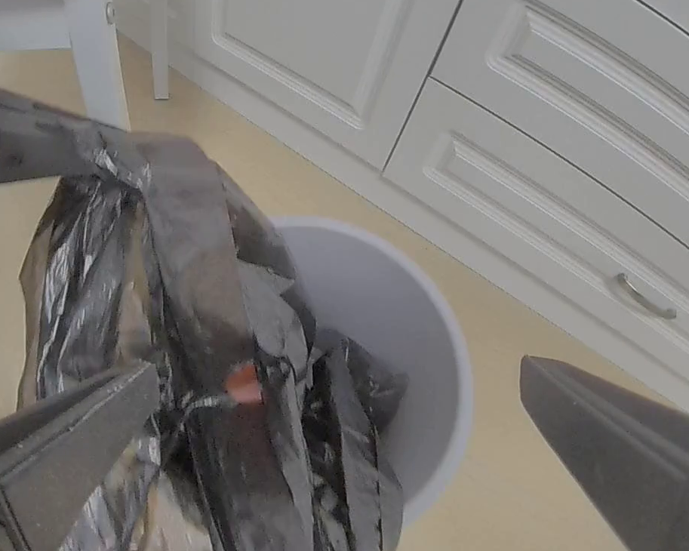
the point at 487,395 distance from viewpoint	21.1 inches.
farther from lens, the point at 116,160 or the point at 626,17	The point at 626,17.
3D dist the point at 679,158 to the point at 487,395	14.8 inches.
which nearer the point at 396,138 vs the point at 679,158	The point at 679,158.
